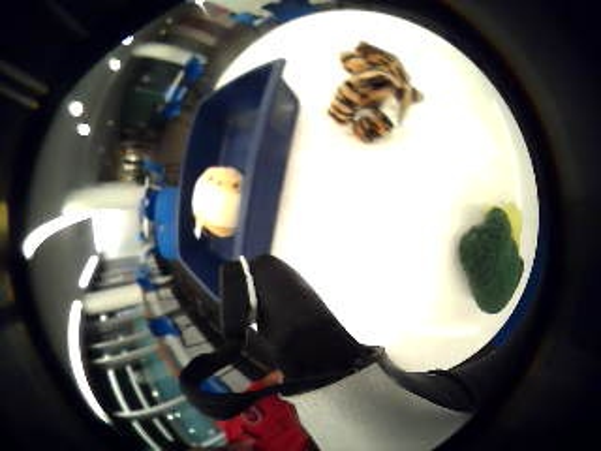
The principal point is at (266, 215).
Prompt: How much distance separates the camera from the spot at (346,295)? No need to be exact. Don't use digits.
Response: one hundred ninety-seven millimetres

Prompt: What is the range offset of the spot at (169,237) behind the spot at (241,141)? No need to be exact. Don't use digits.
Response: four hundred two millimetres

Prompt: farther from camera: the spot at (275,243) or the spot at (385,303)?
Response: the spot at (275,243)

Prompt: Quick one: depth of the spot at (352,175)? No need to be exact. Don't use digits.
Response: one hundred ninety millimetres

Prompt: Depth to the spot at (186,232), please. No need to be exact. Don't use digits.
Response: three hundred thirty-two millimetres

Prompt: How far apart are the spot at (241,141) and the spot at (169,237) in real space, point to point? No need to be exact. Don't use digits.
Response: six hundred eighty-nine millimetres

